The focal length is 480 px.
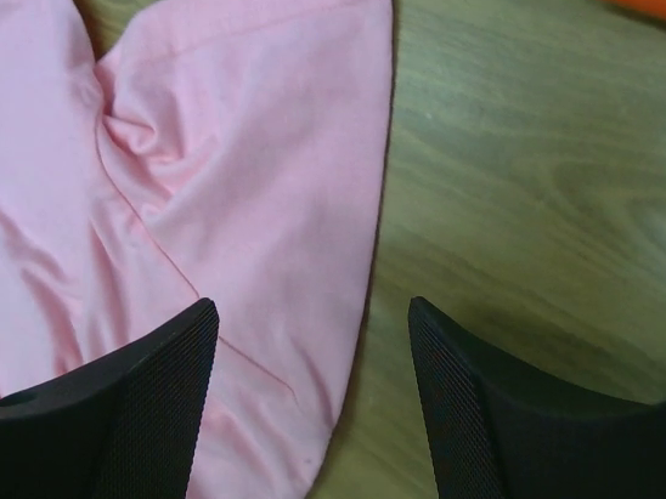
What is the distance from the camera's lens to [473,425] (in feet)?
0.283

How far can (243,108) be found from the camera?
0.198m

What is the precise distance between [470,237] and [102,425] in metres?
0.124

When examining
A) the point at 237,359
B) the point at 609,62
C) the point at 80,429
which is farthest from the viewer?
the point at 237,359

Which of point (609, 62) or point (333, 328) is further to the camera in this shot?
point (333, 328)

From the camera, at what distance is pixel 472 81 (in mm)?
155

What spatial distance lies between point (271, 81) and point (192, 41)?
0.046 metres

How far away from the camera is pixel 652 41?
0.132m

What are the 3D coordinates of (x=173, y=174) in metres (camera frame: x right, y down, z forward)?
(-0.075, -0.035, 0.223)

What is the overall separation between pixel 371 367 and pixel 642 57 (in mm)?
133

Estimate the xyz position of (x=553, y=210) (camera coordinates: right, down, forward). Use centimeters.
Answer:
(6.8, -1.2, 14.9)

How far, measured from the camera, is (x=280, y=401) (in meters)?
0.209

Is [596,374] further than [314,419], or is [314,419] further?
[314,419]

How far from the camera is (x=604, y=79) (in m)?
0.138

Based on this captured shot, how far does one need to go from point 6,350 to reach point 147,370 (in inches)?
11.46

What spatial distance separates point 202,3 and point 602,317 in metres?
0.192

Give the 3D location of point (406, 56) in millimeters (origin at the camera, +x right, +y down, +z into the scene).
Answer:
(25, -66, 165)

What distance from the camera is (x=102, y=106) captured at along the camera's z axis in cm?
23.4

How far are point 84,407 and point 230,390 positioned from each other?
157 millimetres

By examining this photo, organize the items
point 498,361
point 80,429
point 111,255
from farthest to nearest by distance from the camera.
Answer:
point 111,255 > point 498,361 > point 80,429

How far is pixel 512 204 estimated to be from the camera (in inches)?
6.08

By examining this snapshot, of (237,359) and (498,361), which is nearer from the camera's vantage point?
(498,361)

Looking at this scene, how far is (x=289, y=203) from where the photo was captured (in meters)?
0.194
